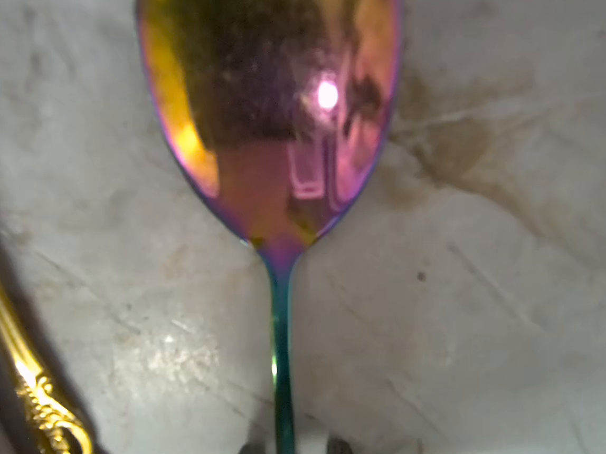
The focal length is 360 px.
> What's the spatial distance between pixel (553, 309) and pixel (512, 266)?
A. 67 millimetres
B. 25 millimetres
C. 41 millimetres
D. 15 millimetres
D
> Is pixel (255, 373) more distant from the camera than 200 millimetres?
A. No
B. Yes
A
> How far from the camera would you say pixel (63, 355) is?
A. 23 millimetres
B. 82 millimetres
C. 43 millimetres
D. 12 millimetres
B
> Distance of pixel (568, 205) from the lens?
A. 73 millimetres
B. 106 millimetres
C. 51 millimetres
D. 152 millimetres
A
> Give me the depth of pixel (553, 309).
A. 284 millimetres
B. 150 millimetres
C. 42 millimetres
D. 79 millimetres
D
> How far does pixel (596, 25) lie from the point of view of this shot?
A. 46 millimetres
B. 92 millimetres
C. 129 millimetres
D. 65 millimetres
D
